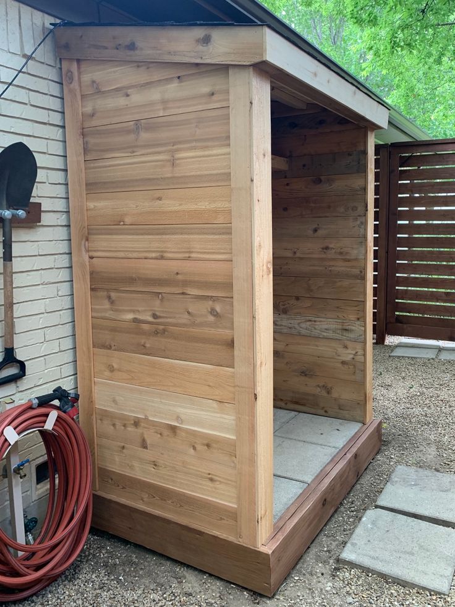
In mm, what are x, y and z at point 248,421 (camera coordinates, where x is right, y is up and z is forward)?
(86, -477, 2199)

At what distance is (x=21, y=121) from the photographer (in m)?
2.41

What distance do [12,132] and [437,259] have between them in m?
5.40

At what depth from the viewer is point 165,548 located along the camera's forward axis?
2.54 metres

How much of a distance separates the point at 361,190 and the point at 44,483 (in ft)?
8.19

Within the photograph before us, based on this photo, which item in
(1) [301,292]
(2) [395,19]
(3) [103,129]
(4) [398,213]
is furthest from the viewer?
(2) [395,19]

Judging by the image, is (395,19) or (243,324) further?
(395,19)

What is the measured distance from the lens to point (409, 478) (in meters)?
3.32

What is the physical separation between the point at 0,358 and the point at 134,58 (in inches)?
55.4

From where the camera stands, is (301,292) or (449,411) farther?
(449,411)

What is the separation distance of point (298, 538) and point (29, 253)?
5.90ft

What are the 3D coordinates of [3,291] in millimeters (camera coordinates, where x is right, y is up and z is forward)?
(-961, 53, 2336)

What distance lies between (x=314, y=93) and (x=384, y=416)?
9.75ft

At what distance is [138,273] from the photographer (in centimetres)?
248

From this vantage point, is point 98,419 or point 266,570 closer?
point 266,570

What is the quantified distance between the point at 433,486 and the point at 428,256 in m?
3.95

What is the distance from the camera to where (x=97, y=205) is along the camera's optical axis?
2.56 m

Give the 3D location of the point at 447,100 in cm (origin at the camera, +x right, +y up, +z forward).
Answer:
(511, 471, 1266)

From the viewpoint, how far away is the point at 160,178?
2328mm

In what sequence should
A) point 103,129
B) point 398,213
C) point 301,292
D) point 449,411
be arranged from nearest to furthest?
point 103,129 → point 301,292 → point 449,411 → point 398,213

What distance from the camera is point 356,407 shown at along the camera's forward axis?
12.1ft

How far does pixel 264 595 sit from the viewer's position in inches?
90.5

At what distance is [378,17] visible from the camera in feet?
28.0
